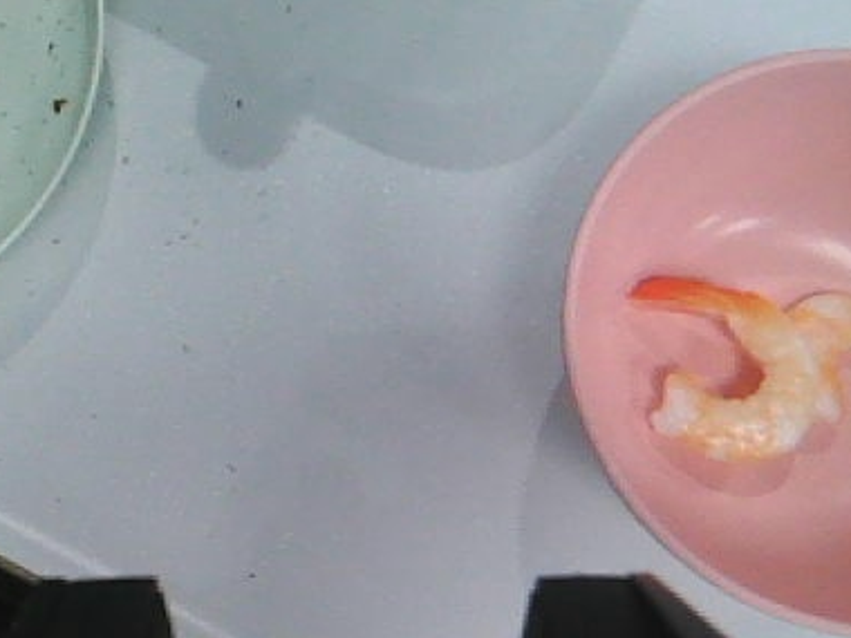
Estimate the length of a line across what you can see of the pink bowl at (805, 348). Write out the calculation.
Actual span ~ 13.1 cm
Edge pixels: (805, 54), (805, 621)
Span in pixels = 621 - 54 = 567 px
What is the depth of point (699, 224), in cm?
30.0
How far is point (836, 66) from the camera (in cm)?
26.5
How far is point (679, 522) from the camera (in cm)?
26.7
